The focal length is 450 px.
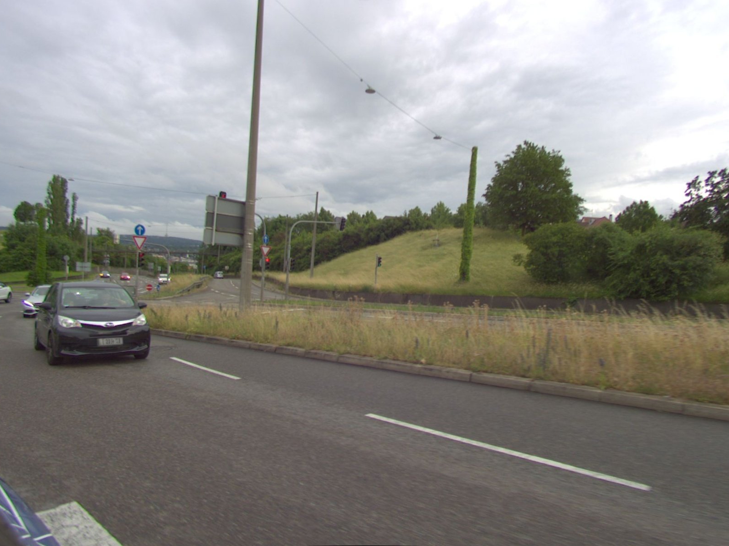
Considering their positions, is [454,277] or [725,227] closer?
[454,277]

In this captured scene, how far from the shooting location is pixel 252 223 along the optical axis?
15.7 m

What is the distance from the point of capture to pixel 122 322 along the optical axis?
32.0 ft

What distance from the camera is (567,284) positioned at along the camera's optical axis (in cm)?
3001

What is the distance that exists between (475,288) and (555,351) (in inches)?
1012

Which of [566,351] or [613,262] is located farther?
[613,262]

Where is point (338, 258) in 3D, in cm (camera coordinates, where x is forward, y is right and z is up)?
(7131, -405, 226)

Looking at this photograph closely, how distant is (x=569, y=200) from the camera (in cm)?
4511

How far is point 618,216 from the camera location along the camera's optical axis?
6775cm

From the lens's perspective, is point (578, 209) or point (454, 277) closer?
point (454, 277)

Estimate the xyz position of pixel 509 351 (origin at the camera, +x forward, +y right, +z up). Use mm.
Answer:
(8359, 2659, -1395)

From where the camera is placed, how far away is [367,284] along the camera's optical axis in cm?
4006

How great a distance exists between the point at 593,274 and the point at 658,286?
744cm

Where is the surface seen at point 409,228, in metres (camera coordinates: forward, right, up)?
(67.41, 6.68, 6.46)

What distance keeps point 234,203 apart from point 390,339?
8.23 meters

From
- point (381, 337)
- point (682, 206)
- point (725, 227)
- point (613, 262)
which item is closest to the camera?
point (381, 337)

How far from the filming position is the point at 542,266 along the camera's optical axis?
95.5 feet

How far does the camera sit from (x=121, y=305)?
10267mm

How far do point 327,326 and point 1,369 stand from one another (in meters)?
6.81

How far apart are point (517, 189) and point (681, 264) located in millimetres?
23098

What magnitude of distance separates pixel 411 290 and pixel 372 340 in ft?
86.0

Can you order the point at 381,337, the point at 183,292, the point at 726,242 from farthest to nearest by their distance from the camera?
the point at 183,292, the point at 726,242, the point at 381,337

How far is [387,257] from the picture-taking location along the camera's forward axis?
53.3 m
